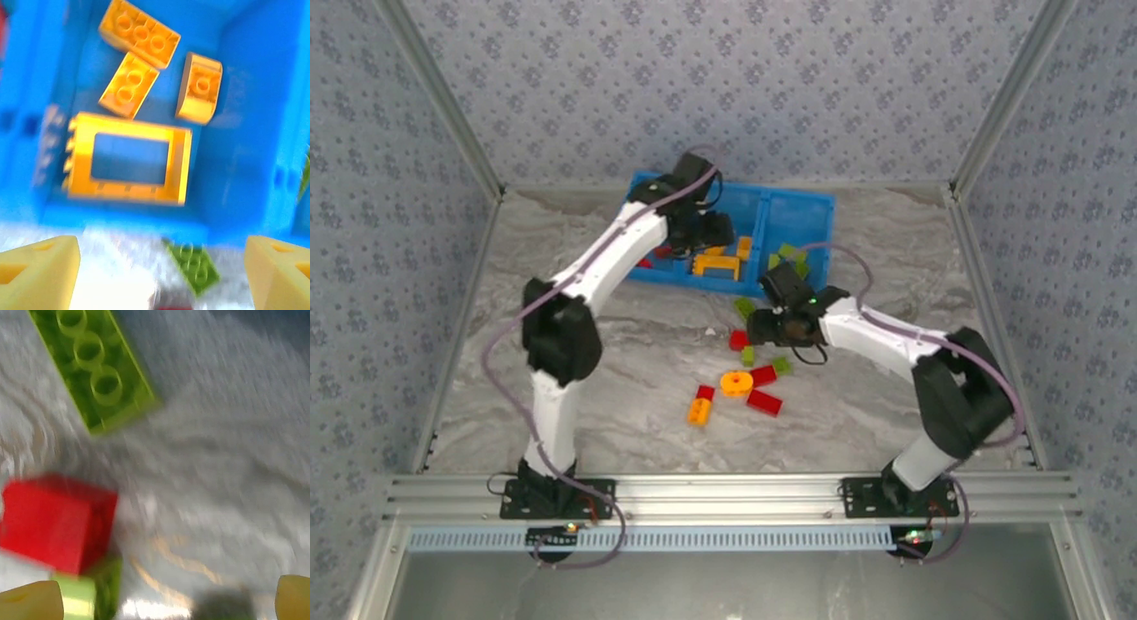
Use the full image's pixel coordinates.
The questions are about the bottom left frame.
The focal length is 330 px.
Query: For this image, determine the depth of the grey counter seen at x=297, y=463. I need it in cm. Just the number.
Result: 14
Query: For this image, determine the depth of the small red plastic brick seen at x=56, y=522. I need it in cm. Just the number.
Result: 13
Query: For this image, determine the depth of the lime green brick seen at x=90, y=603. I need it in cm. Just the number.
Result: 13
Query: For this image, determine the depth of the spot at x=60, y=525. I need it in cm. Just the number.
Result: 13
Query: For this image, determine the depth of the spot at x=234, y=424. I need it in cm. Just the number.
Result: 14
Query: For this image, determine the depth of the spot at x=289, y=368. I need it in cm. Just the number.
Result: 14
